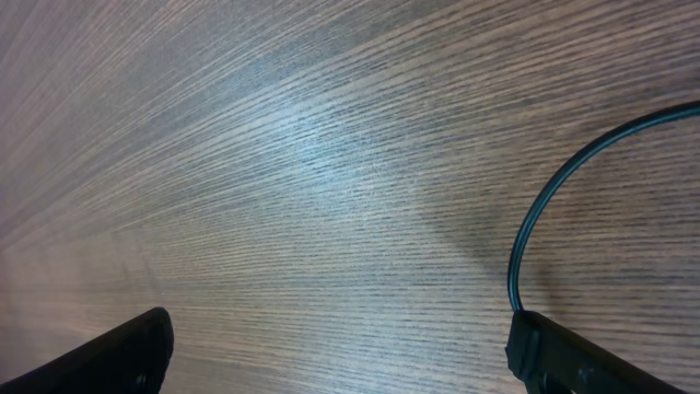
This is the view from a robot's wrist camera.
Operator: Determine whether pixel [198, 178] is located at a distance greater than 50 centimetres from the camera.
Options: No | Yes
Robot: No
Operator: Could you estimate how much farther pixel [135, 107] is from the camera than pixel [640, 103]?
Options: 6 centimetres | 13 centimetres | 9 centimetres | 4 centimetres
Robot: 13 centimetres
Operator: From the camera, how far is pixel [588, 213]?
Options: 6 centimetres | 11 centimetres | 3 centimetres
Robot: 11 centimetres
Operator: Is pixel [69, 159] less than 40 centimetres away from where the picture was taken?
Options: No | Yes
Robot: Yes
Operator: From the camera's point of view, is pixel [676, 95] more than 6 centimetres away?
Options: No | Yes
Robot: Yes
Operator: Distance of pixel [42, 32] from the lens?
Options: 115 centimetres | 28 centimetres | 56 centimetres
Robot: 28 centimetres
